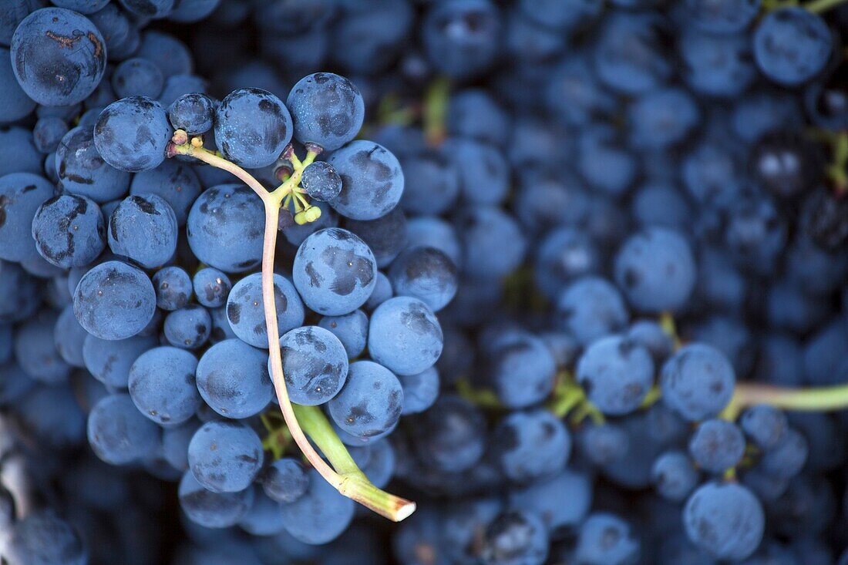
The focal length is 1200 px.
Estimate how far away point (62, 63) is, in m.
0.19
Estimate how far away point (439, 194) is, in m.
0.23
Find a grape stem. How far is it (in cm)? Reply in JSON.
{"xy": [314, 423], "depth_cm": 19.0}
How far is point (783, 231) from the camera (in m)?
0.24
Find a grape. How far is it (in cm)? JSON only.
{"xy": [58, 56], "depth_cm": 18.8}
